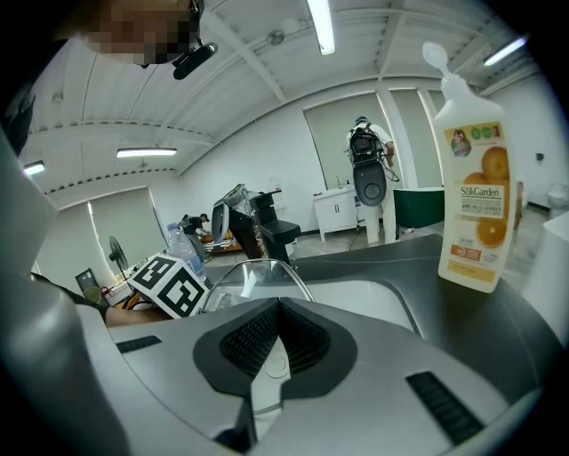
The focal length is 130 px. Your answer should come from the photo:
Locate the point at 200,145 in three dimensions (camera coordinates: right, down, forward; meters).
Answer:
(-1.945, -2.034, 2.589)

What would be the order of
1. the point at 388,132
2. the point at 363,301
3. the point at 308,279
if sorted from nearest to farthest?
the point at 363,301
the point at 308,279
the point at 388,132

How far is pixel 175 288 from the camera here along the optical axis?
0.13 m

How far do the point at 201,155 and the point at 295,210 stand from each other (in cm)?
267.9

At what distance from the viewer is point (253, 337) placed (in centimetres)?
7.0

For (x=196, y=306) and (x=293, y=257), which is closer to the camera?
(x=196, y=306)

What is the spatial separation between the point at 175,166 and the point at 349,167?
14.374 ft

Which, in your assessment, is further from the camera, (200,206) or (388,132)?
(200,206)

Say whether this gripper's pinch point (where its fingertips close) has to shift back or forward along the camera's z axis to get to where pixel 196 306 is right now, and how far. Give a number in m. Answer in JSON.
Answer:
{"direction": "forward", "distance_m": 0.039}

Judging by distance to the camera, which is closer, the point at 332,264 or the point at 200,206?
the point at 332,264

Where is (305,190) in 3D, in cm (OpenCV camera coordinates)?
(42.2, -74.9, 237.6)

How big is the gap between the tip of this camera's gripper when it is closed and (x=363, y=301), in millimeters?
158

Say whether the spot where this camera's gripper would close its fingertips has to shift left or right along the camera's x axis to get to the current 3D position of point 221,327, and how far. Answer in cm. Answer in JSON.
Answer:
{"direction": "left", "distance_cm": 2.6}

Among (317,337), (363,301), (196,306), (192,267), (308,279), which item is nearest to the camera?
(317,337)

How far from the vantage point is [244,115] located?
6.996 ft

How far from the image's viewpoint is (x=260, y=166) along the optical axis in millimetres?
2495

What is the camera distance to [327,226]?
2040 millimetres

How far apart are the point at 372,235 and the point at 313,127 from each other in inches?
83.43

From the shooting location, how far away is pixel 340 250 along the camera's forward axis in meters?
1.69

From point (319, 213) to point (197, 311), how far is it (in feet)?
6.65

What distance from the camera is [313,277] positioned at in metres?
0.25

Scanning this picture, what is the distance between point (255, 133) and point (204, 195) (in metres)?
1.99

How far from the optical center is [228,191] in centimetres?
288.2

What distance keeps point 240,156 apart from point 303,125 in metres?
1.41

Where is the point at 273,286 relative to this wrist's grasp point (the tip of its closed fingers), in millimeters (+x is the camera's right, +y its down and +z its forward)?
(-12, 63, 164)

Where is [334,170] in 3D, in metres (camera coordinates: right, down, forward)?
(0.945, -1.092, 2.212)

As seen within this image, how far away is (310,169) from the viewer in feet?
7.41
